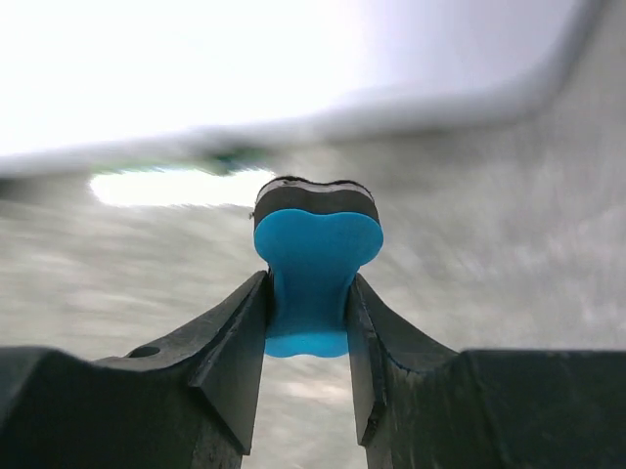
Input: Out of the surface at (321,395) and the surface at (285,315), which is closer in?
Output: The surface at (285,315) is closer to the camera.
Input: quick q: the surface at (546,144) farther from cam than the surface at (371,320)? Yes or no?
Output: yes
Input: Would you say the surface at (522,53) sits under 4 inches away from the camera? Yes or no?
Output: no
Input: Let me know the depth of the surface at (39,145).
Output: Close to 8.1 inches.
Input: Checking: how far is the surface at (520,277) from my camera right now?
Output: The surface at (520,277) sits about 9.1 inches away.
